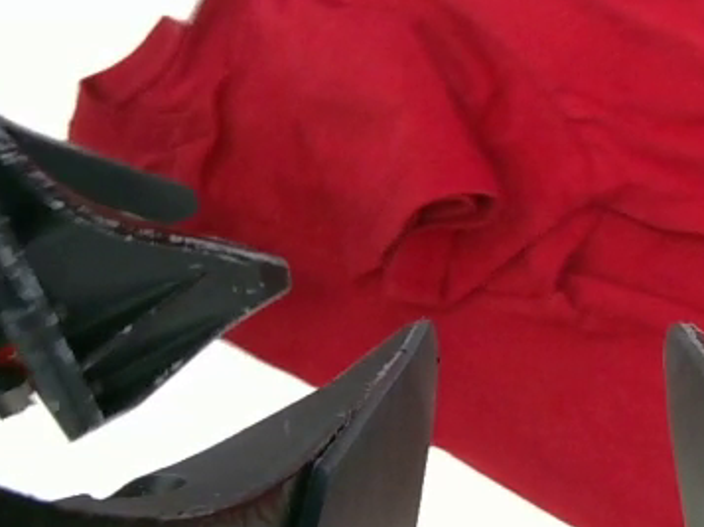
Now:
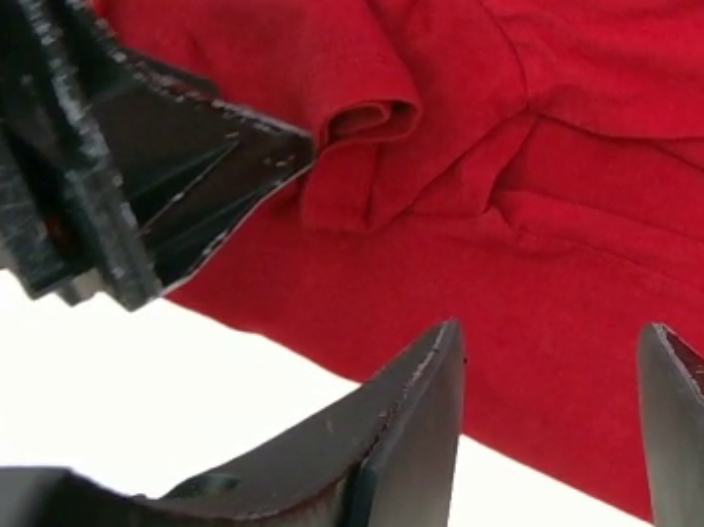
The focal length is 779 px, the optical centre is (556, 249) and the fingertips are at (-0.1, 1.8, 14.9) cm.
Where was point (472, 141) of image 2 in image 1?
[542, 229]
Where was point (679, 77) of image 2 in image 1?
out of view
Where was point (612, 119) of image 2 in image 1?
[669, 215]
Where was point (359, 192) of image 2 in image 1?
[437, 271]
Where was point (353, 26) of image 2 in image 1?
[441, 124]
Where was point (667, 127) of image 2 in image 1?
out of view
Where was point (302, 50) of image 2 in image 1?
[393, 143]
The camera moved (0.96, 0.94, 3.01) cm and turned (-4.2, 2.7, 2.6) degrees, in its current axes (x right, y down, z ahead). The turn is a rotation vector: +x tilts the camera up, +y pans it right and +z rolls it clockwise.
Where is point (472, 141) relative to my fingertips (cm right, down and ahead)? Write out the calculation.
Match in image 1: (542, 229)
Lens distortion: small
Without the rotation = (542, 229) rotated by (4.2, -2.7, -2.6) degrees = (503, 173)
Shift in y = 173 - 141 = 32 px
Pixels from centre = 173 - 249 = -76 px
Depth = (focal length * move down - pixels from centre * move ahead) / shift = (779 * 0.94 - (-76) * 3.01) / 32 = (732.26 - (-228.76)) / 32 = 961.02 / 32 = 30.0 cm
Right of the camera = (x - centre x) * depth / focal length = (472 - 556) * 30.0 / 779 = -3.2 cm
Down from the camera = (y - centre y) * depth / focal length = (141 - 249) * 30.0 / 779 = -4.2 cm
Offset = (right, down, depth) - fingertips = (-3.2, -4.2, 30.0) - (-0.1, 1.8, 14.9) = (-3.1, -6.0, 15.1) cm
Between the fingers? no
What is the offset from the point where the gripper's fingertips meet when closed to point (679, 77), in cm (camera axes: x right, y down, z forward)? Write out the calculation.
Match in image 1: out of view, so can't triangulate
Depth by eye ~ 29.3 cm
Right of the camera = (x - centre x) * depth / focal length = (679 - 556) * 29.3 / 779 = 4.6 cm
Down from the camera = (y - centre y) * depth / focal length = (77 - 249) * 29.3 / 779 = -6.5 cm
Offset = (right, down, depth) - fingertips = (4.6, -6.5, 29.3) - (-0.1, 1.8, 14.9) = (4.7, -8.3, 14.4) cm
Between the fingers? no
